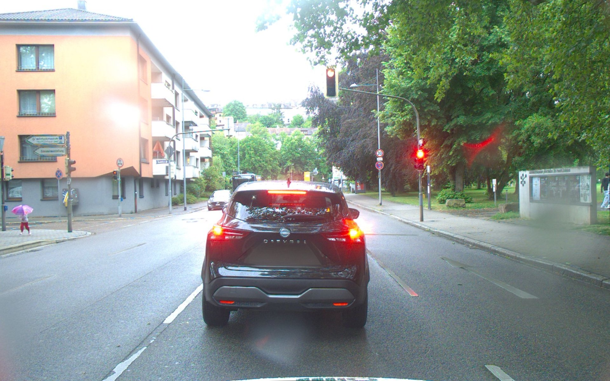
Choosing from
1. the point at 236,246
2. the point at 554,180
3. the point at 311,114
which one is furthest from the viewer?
the point at 311,114

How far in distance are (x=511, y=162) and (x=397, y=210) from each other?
845 cm

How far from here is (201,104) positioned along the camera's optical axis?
213 ft

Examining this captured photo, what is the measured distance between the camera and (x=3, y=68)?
32.7 meters

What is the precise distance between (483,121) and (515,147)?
8.64ft

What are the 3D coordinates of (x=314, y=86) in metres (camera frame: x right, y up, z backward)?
(0.50, 11.74, -62.51)

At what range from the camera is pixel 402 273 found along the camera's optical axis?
9.38m

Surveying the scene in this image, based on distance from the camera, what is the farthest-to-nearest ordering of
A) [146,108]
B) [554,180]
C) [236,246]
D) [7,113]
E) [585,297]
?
[146,108] > [7,113] > [554,180] > [585,297] > [236,246]

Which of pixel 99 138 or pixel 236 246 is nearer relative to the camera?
pixel 236 246

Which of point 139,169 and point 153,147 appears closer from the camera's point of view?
point 139,169

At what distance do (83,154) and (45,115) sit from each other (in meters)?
3.53

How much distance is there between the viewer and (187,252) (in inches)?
489

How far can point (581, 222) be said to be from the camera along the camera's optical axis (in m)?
16.5

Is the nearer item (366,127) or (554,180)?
(554,180)

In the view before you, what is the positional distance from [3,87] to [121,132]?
307 inches

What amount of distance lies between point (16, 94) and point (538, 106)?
32.5 m

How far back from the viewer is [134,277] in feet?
29.7

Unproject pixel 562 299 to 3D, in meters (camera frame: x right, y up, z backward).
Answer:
(3.61, -1.53, -7.34)

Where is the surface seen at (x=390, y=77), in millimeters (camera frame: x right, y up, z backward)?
(5109, 6656, -32532)

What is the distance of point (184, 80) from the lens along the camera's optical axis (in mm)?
50097

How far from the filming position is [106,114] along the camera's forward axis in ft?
109

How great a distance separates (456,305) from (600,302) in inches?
85.5

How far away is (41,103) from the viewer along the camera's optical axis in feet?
109
